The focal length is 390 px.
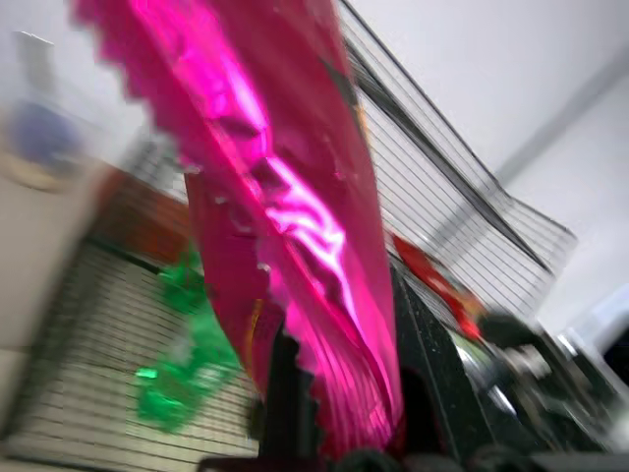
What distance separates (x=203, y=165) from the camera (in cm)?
7.1

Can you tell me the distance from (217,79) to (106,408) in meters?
0.337

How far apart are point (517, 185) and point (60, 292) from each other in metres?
0.755

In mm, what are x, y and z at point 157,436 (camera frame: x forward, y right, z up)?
(326, -135, -171)

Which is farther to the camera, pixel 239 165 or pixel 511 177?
pixel 511 177

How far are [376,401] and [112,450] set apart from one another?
1.039 feet

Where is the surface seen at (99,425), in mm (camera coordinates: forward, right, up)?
(302, -171, -150)

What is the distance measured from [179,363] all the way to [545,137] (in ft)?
2.401

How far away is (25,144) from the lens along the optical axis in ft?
1.414

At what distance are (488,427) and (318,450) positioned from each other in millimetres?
28

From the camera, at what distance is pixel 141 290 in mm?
443

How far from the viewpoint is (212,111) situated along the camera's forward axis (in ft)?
0.230

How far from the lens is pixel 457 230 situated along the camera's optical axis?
0.750 m

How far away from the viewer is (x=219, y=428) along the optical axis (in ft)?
1.233

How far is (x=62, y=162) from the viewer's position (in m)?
0.454

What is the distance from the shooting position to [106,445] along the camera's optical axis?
0.294 m

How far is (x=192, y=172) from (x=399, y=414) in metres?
0.059

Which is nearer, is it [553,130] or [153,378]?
[153,378]

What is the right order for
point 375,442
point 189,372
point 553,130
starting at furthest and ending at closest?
point 553,130
point 189,372
point 375,442

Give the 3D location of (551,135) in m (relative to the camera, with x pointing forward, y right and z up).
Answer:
(0.713, 0.441, 0.189)

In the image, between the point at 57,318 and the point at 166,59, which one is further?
the point at 57,318

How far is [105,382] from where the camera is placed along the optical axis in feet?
1.089

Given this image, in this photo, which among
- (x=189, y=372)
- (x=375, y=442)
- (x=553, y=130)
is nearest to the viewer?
(x=375, y=442)
